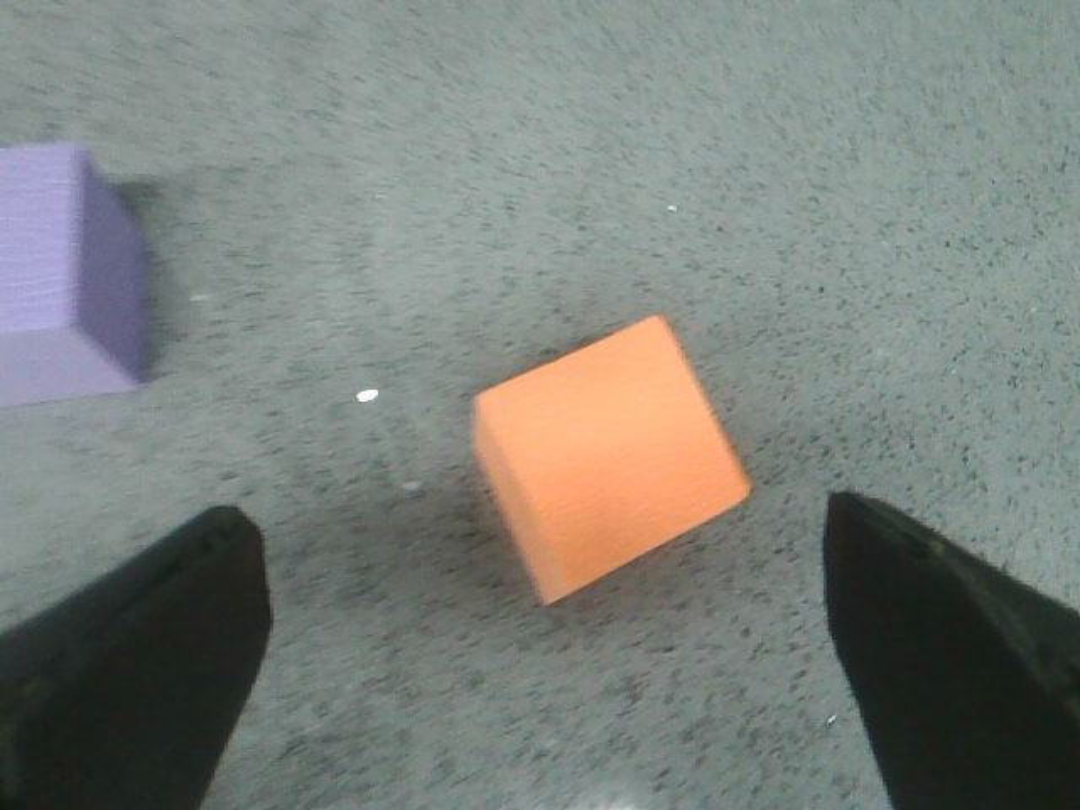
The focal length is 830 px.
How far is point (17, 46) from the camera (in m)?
0.323
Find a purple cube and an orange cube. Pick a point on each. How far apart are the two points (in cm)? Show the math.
Purple cube: pixel (59, 272), depth ≈ 23.1 cm
Orange cube: pixel (608, 453), depth ≈ 22.9 cm
Gap across the image ≈ 16.0 cm
Depth gap = 23.1 − 22.9 = 0.2 cm
Total distance = √(gap across the image² + depth gap²) = √(16.0² + 0.2²) = 16.0 cm
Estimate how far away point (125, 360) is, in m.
0.268
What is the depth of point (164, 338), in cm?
29.0
